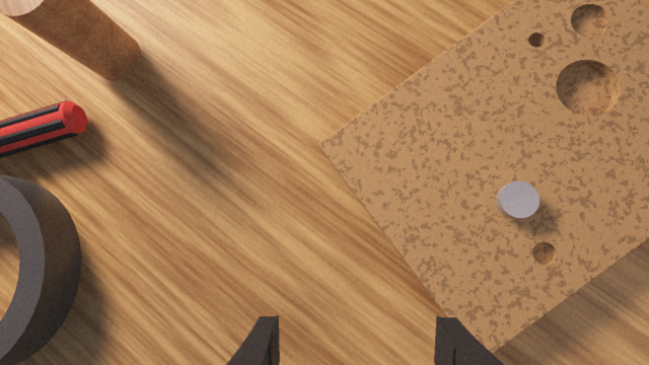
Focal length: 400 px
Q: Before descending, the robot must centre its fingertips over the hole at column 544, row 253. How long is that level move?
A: 0.08 metres.
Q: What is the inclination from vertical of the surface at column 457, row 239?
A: 90 degrees.
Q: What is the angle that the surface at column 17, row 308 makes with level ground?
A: 0 degrees.
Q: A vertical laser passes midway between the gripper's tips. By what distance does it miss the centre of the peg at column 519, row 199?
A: 0.09 metres.
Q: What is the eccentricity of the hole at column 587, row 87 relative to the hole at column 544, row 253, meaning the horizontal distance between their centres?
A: 0.08 metres.
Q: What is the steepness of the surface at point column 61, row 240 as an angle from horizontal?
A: 90 degrees.
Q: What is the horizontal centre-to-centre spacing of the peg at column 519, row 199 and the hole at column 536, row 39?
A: 0.08 metres.
